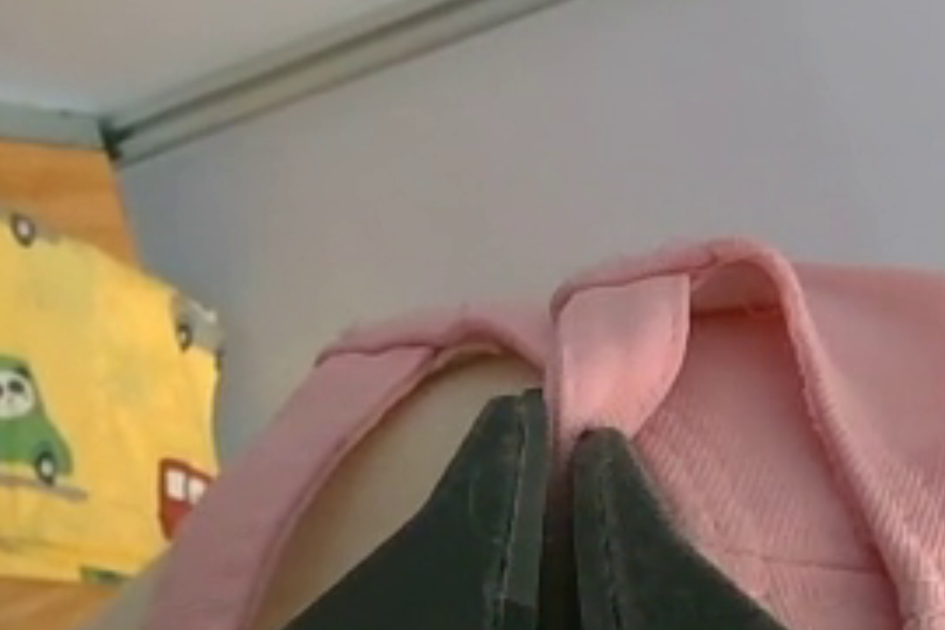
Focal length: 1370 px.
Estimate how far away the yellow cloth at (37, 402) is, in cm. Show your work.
True size: about 18.2 cm
Endpoints: (33, 575), (43, 225)
Apparent size = sqrt((43 - 33)^2 + (575 - 225)^2) = 350 px
Distance = focal length * true size / apparent size = 1370 * 18.2 / 350 = 71.2 cm
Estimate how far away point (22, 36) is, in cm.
69.1
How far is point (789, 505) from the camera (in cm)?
15.3
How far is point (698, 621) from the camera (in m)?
0.088
